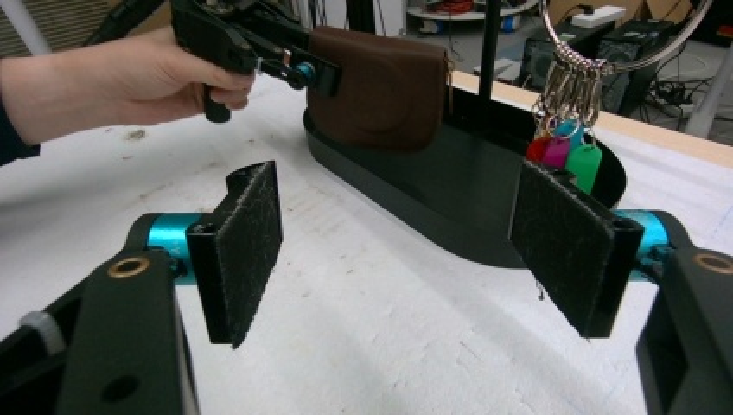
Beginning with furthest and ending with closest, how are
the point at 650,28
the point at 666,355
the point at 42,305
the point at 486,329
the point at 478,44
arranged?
the point at 478,44 > the point at 650,28 > the point at 42,305 > the point at 486,329 > the point at 666,355

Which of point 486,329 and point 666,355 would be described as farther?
point 486,329

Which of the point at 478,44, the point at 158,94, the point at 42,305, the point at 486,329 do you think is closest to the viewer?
the point at 486,329

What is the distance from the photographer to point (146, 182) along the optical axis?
1.191 ft

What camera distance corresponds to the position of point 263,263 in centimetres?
9.5

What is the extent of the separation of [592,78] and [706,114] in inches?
63.99

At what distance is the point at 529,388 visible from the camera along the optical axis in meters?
0.182

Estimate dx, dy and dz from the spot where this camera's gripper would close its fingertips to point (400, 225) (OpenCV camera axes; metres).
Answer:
(0.016, 0.007, 0.167)

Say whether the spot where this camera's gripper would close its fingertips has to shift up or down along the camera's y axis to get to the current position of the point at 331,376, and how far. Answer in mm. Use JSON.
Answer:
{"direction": "down", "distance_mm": 83}

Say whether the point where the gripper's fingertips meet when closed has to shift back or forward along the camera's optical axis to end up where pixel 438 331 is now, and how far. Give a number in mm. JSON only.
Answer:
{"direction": "forward", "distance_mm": 99}

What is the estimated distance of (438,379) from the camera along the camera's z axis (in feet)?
0.625

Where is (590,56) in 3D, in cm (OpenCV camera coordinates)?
(86.8, -58.4, 144.4)

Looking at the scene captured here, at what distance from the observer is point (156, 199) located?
33.9 centimetres

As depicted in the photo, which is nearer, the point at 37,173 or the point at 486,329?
the point at 486,329

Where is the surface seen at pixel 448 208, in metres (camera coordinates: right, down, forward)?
(0.063, 0.001, 0.287)

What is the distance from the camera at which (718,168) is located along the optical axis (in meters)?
0.294

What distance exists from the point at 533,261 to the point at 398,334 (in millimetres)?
131

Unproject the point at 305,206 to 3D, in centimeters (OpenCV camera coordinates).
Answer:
(-5.0, 0.0, 30.9)

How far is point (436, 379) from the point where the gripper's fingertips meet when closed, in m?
0.116

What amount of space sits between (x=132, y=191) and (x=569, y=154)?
1.213ft

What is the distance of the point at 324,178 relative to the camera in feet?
1.104

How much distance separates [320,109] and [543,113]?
0.166m

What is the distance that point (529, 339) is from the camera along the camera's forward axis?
20.1 cm

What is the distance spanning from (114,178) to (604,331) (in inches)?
16.83

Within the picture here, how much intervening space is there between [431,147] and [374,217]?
10.6 centimetres

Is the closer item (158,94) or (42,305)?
(42,305)

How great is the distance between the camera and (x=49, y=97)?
0.901 feet
